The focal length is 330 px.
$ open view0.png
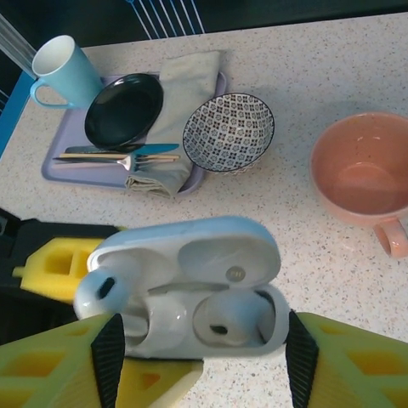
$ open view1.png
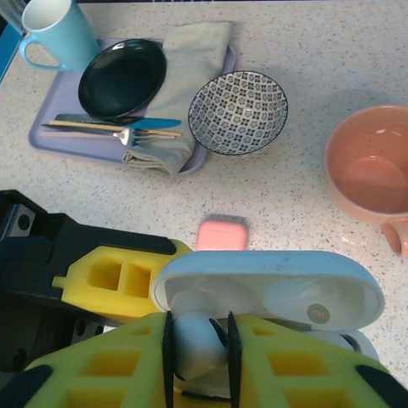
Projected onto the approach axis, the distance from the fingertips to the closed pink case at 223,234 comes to 27 cm.
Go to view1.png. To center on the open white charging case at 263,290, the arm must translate right.
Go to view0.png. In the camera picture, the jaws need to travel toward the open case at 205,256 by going up.
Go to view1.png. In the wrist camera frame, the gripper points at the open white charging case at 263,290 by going up.
